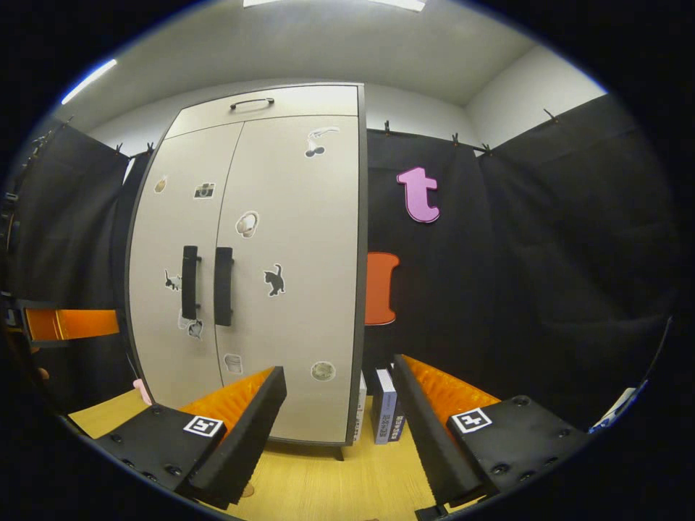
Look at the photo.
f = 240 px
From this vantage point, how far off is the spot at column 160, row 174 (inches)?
Approximately 15.1 in.
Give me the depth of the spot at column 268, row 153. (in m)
Approximately 0.419 m.
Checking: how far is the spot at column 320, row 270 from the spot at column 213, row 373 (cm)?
Approximately 32.8 cm.
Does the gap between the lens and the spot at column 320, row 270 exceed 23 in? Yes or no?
No.
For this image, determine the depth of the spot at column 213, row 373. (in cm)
Approximately 35.5 cm.
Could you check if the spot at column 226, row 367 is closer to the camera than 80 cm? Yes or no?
Yes.
